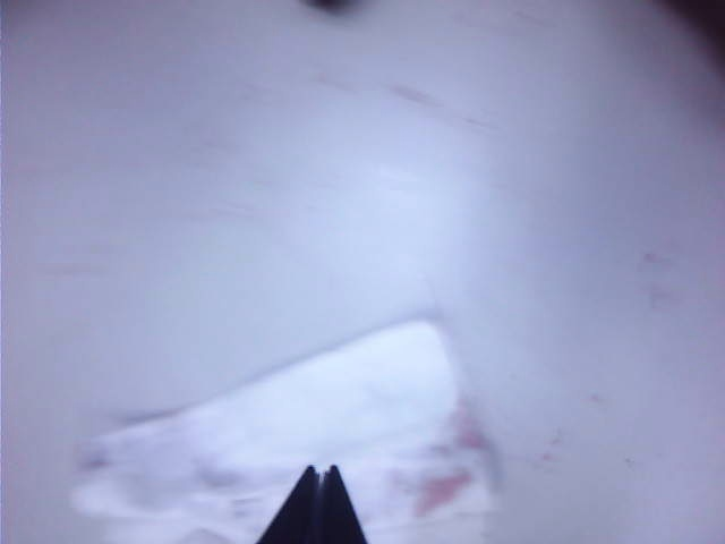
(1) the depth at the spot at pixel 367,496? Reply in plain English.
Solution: The z-distance from the camera to the spot at pixel 367,496 is 21.3 centimeters.
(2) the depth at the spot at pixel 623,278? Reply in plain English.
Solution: The z-distance from the camera to the spot at pixel 623,278 is 19.9 centimeters.
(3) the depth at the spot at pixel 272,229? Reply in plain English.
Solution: The z-distance from the camera to the spot at pixel 272,229 is 23.4 centimeters.
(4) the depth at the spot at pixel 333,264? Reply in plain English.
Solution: The z-distance from the camera to the spot at pixel 333,264 is 22.5 centimeters.
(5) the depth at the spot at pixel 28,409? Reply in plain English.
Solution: The z-distance from the camera to the spot at pixel 28,409 is 25.4 centimeters.
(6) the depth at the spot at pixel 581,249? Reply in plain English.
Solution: The z-distance from the camera to the spot at pixel 581,249 is 20.3 centimeters.
